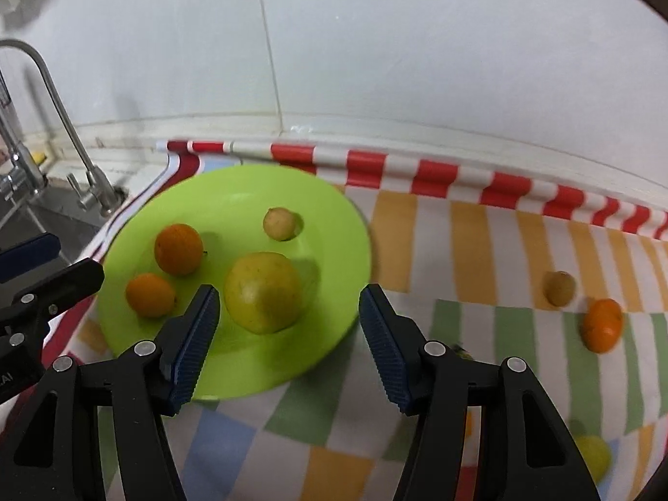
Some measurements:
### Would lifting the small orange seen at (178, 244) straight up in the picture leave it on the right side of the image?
no

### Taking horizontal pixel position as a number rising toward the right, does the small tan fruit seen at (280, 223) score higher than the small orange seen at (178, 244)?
yes

